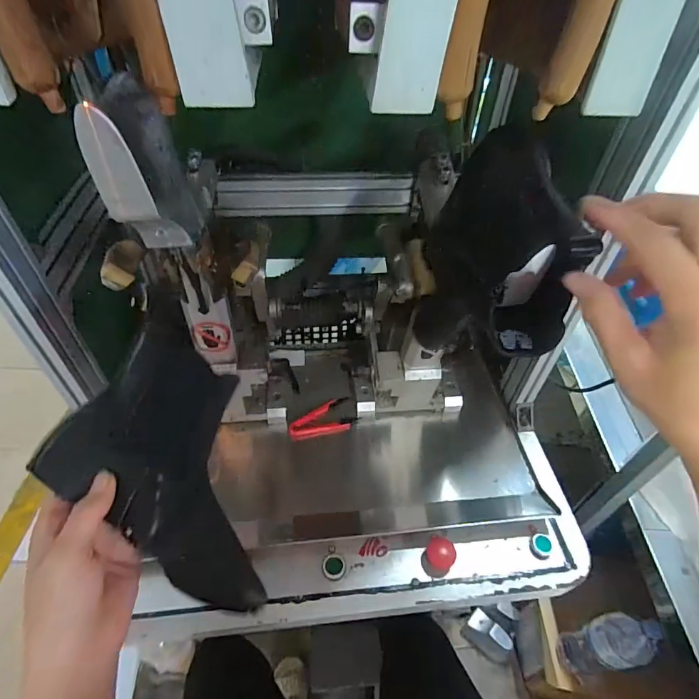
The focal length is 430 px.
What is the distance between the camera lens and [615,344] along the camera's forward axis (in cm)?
23.5

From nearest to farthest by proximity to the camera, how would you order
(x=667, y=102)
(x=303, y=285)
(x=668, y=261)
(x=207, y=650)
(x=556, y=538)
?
(x=668, y=261)
(x=667, y=102)
(x=556, y=538)
(x=207, y=650)
(x=303, y=285)

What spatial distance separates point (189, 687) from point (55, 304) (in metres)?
0.598

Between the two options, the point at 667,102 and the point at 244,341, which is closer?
the point at 667,102

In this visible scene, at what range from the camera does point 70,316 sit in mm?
566

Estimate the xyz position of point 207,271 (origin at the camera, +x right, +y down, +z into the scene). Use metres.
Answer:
(-0.162, -0.089, 0.490)

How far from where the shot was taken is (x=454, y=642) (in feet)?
3.695

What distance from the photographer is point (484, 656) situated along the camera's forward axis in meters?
1.113

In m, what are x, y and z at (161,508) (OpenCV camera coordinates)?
(-0.136, 0.115, 0.310)

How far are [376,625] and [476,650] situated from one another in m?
0.287

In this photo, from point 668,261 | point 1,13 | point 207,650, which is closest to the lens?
point 668,261

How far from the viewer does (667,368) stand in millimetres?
217

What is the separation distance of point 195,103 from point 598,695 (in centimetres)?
134.6

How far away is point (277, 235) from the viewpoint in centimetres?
110.3

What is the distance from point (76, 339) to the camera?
0.570m

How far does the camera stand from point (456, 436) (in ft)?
2.511

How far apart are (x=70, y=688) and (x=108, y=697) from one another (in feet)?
0.107

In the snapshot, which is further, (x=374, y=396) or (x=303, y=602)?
(x=374, y=396)

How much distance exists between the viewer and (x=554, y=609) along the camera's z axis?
3.496ft

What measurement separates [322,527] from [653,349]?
0.640m

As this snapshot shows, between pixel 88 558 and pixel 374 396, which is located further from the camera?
pixel 374 396

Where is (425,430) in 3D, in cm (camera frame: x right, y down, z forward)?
(13.5, 14.4, 76.0)

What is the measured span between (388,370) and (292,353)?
0.777ft
